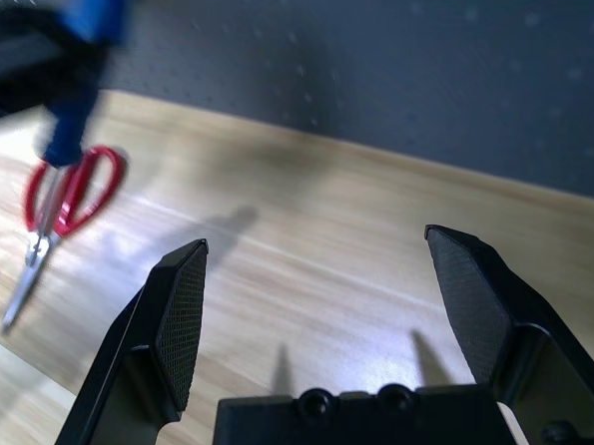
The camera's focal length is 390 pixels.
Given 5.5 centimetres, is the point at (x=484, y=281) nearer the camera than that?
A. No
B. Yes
A
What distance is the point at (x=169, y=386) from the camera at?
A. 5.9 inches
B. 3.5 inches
B
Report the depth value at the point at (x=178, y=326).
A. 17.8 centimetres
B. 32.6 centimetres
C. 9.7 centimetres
C
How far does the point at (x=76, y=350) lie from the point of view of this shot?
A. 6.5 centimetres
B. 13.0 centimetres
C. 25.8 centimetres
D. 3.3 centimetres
C
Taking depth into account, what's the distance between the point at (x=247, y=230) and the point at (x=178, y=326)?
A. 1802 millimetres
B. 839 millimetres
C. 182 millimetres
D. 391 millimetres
C
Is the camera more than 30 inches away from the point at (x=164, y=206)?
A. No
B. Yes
A
